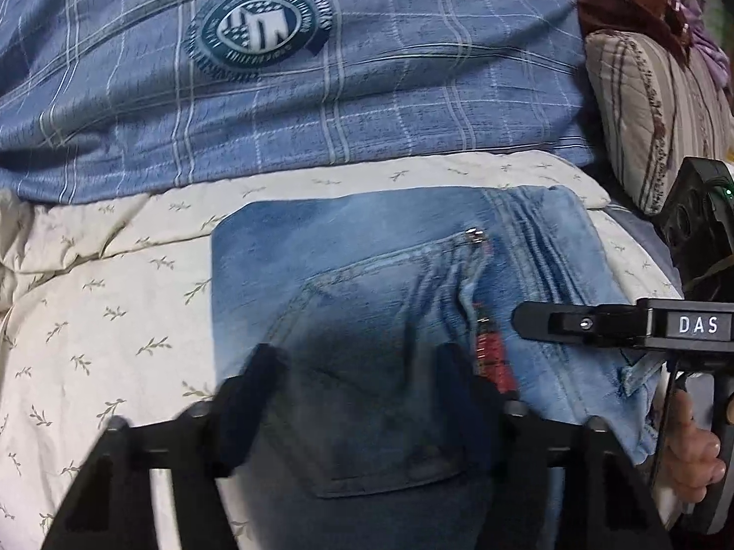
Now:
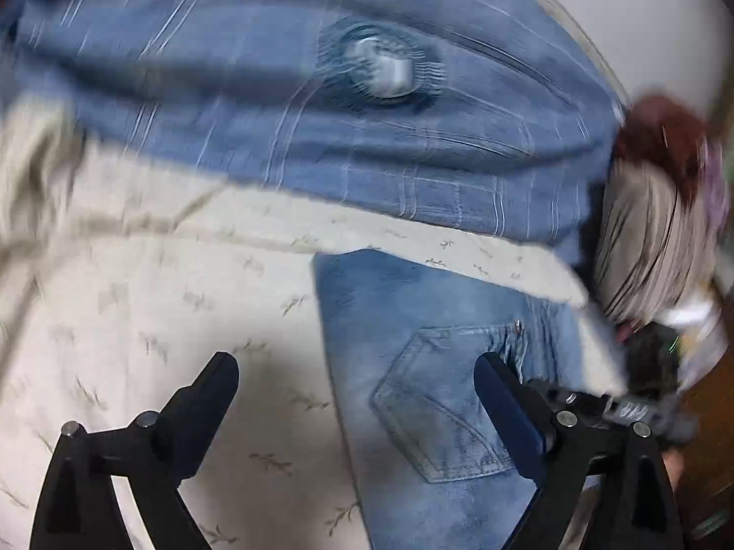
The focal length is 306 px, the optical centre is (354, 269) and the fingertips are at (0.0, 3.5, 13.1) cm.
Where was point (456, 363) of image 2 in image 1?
[363, 312]
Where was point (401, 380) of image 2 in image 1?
[278, 351]
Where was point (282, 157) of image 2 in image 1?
[188, 151]
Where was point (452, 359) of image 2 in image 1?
[355, 307]
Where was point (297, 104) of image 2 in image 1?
[188, 98]
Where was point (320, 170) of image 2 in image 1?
[231, 148]
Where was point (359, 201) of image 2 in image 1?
[278, 163]
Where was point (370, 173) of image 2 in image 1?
[285, 131]
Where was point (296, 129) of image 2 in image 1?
[191, 120]
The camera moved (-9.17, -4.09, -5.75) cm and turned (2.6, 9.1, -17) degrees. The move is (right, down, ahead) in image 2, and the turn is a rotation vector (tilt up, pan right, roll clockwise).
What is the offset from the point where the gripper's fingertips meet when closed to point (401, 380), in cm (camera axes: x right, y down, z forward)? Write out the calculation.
In image 1: (278, 351)
Lens distortion: small
Without the rotation = (278, 351) rotated by (-2.6, -9.1, 17) degrees = (198, 336)
Shift in x = 198 − 401 = -203 px
Pixels from centre = 198 − 354 = -156 px
Depth = (focal length × move right − pixels from centre × move ahead) ÷ shift = (306 × (-9.17) − (-156) × (-5.75)) ÷ (-203) = (-2806.02 − 897) ÷ (-203) = -3703.02 ÷ (-203) = 18.2 cm
Right of the camera ≈ 3.0 cm
Down from the camera ≈ 7.0 cm
From the fingertips = (right, down, depth) − fingertips = (3.0, 7.0, 18.2) − (0.0, 3.5, 13.1) = (3.0, 3.5, 5.1) cm
Would the fingertips close on that exact spot? no
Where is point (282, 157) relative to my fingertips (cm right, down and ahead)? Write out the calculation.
In image 1: (188, 151)
Lens distortion: too large to triangulate
Estimated depth ≈ 29.9 cm
Right of the camera ≈ -7.5 cm
Down from the camera ≈ -11.8 cm
From the fingertips = (right, down, depth) − fingertips = (-7.5, -11.8, 29.9) − (0.0, 3.5, 13.1) = (-7.5, -15.3, 16.8) cm
Would the fingertips close on that exact spot? no
